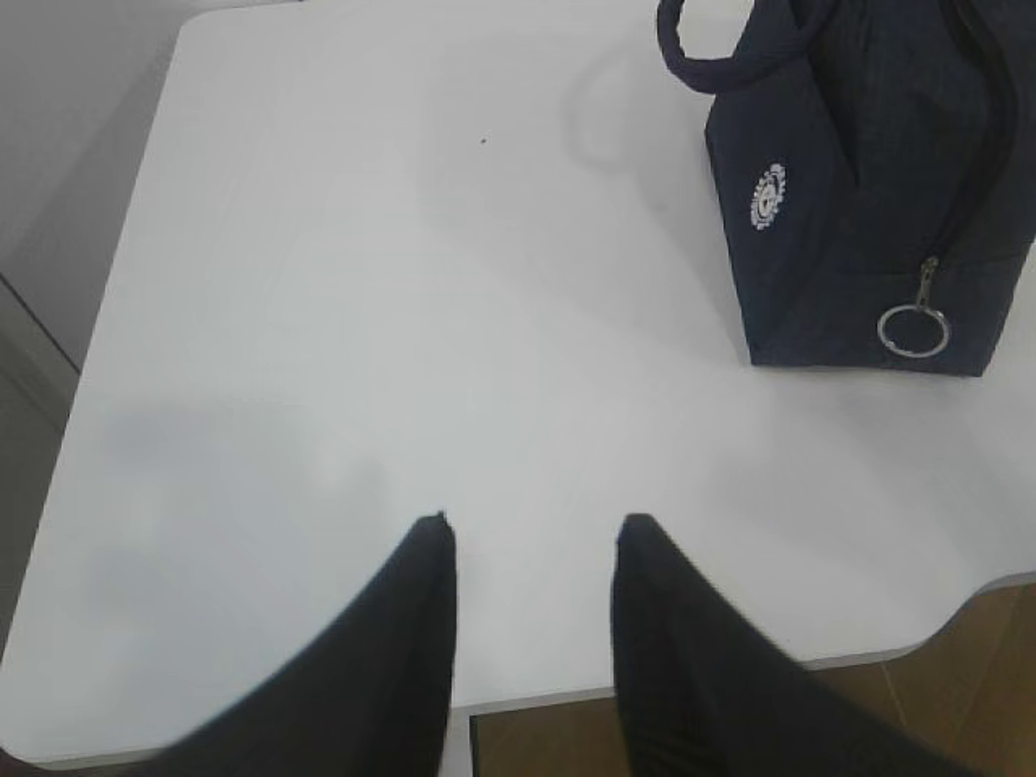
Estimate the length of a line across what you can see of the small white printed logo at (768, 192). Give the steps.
Actual span: about 3.9 cm
Endpoints: (755, 229), (779, 166)
Span in pixels = sqrt((779 - 755)^2 + (229 - 166)^2) = 67 px
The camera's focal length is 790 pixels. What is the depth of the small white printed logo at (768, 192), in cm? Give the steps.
Distance = focal length * actual span / span in pixels = 790 * 3.9 / 67 = 46.0 cm
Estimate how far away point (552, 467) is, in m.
0.42
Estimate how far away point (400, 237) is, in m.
0.53
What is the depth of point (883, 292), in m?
0.39
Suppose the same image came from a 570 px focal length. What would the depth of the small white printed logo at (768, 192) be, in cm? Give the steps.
Distance = focal length * actual span / span in pixels = 570 * 3.9 / 67 = 33.2 cm
